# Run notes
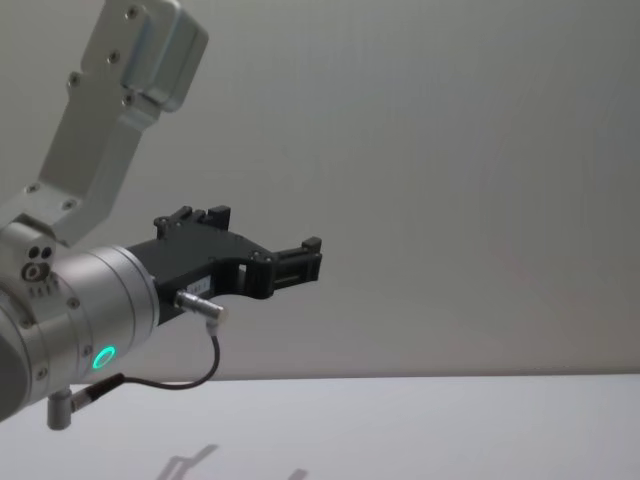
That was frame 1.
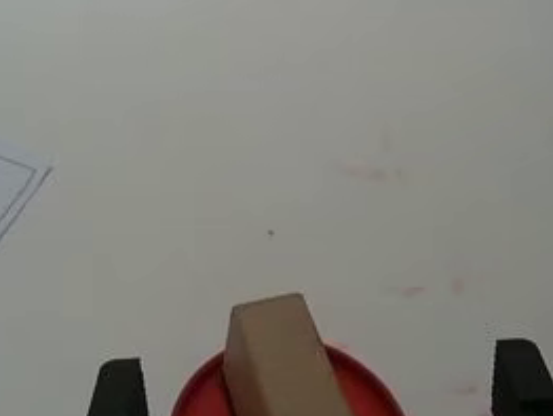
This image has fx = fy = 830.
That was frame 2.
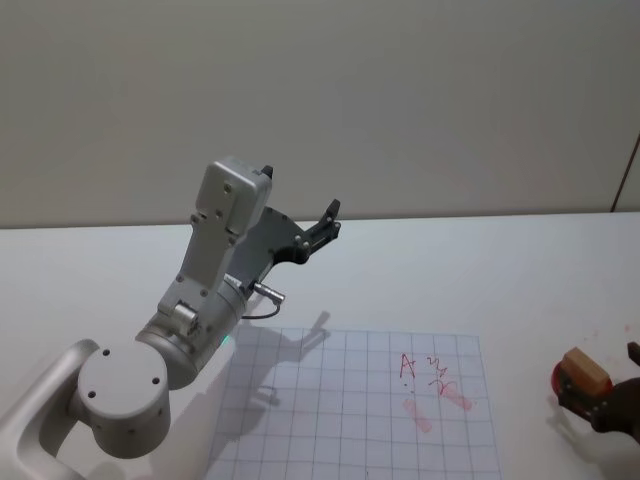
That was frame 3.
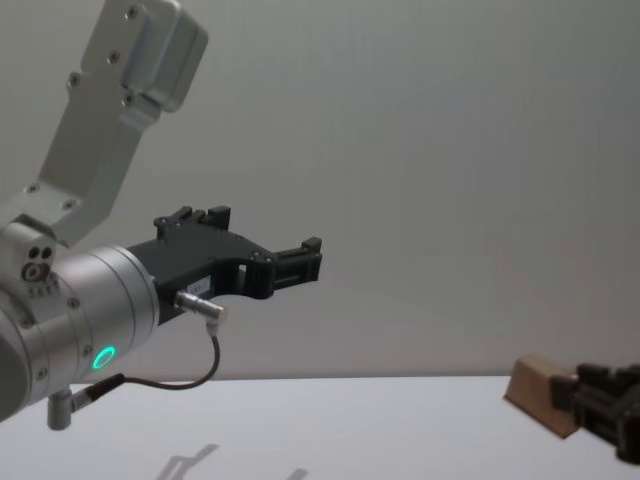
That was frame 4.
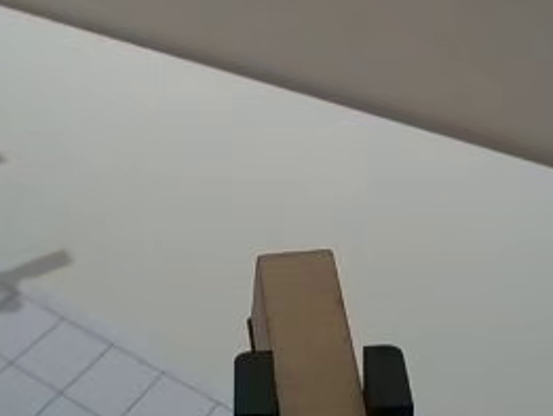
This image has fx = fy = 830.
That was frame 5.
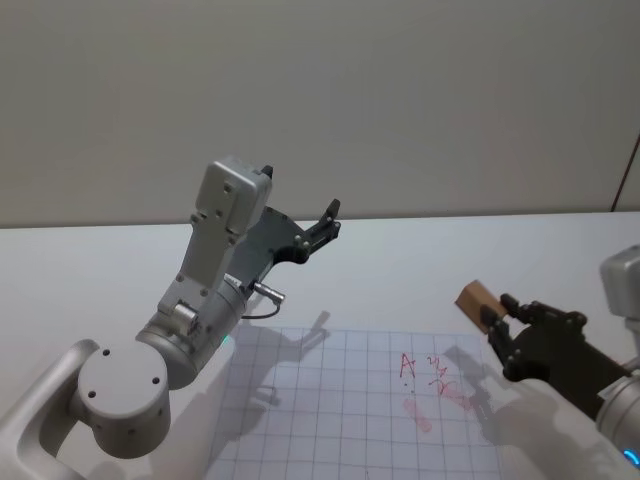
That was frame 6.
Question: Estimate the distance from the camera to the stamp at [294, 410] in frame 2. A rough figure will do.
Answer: Seen from the camera, the stamp at [294, 410] in frame 2 lies at a depth of 203 millimetres.

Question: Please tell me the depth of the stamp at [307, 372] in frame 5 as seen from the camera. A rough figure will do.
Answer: The z-distance from the camera to the stamp at [307, 372] in frame 5 is 168 millimetres.

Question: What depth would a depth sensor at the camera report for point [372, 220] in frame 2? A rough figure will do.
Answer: The z-distance from the camera to point [372, 220] in frame 2 is 286 millimetres.

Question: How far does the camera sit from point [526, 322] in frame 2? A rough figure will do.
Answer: The depth of point [526, 322] in frame 2 is 274 millimetres.

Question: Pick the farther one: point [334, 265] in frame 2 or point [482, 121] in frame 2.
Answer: Given point [334, 265] in frame 2 and point [482, 121] in frame 2, the farther one from the lens is point [482, 121] in frame 2.

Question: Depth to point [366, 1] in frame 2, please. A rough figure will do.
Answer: Looking through the camera, point [366, 1] in frame 2 is about 346 millimetres away.

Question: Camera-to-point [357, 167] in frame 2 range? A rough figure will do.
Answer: The distance between the lens and point [357, 167] in frame 2 is 296 millimetres.

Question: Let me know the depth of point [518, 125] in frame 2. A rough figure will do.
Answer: The z-distance from the camera to point [518, 125] in frame 2 is 322 millimetres.

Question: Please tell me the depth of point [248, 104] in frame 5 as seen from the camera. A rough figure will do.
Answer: Seen from the camera, point [248, 104] in frame 5 lies at a depth of 450 millimetres.

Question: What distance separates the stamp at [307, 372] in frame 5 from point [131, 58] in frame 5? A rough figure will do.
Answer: The distance separating the stamp at [307, 372] in frame 5 and point [131, 58] in frame 5 is roughly 353 millimetres.

